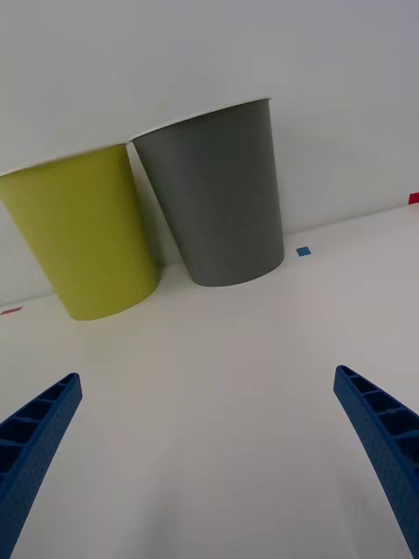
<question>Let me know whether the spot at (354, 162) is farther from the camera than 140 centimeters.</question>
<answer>no</answer>
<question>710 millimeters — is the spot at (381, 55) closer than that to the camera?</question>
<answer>yes</answer>
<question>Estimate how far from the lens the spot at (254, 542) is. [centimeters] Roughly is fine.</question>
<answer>Approximately 18 centimeters.</answer>
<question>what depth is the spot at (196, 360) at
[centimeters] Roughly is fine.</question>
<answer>Roughly 35 centimeters from the viewpoint.</answer>
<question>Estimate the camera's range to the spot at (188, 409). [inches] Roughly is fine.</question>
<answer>That's 11 inches.</answer>
